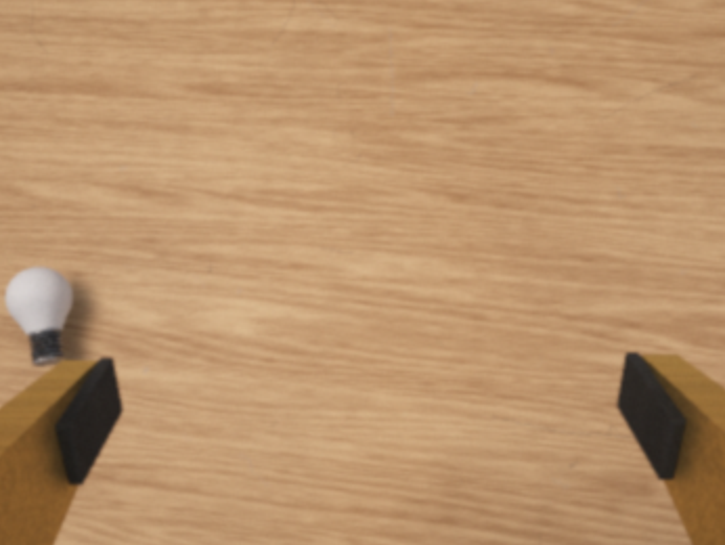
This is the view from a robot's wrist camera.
> What's the depth of the bulb near (40, 311) in this frame (millimetres)?
299 mm
> Tell me the distance from the viewpoint to pixel (334, 483). In millimetres, please.
292 mm
> So how far away from us is pixel (103, 250) in this picture (millimetres)?
327 mm
> At what distance from the camera does pixel (80, 539) appear (millimetres)?
297 mm
> From the camera, how far is pixel (397, 363) (millimetres)?
301 mm
